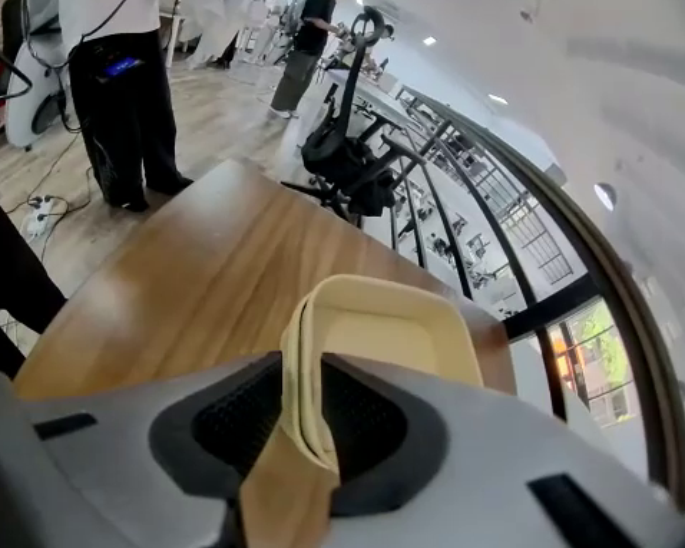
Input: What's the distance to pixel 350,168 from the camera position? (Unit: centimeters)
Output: Roughly 107.1 centimeters.
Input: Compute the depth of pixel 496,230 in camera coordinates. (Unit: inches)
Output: 28.6 inches or so.
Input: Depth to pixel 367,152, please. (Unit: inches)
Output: It's roughly 49.1 inches from the lens.
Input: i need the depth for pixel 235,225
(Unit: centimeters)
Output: Maybe 22.5 centimeters.
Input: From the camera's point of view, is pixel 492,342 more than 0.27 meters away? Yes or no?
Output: Yes
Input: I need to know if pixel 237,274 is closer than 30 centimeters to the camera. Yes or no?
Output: Yes
